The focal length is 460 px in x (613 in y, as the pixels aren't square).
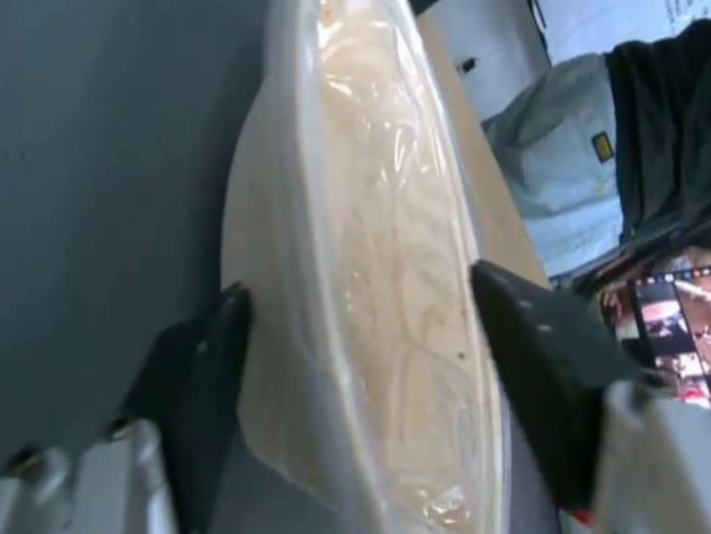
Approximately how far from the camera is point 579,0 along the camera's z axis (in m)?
2.51

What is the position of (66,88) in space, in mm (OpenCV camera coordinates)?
(-94, -44, 142)

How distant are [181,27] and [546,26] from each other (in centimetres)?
280.2

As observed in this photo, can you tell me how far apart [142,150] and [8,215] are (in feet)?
0.17

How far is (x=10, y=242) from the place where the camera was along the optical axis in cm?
11.7

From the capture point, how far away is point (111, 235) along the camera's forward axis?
0.14m

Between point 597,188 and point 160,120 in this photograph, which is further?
point 597,188

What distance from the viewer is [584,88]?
3.598 ft

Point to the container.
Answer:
(360, 303)

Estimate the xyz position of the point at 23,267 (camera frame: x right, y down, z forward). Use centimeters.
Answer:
(-9.0, 0.0, 11.8)

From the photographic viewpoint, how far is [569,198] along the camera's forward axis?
1.11m

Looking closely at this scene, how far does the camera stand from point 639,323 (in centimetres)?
159.8

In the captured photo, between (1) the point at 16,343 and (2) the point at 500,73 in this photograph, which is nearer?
(1) the point at 16,343

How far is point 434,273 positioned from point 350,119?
6.0 centimetres

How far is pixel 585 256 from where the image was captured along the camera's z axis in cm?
118.5

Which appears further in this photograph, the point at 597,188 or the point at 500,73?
the point at 500,73

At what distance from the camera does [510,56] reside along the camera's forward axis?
2.74m

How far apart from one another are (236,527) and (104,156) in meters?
0.11
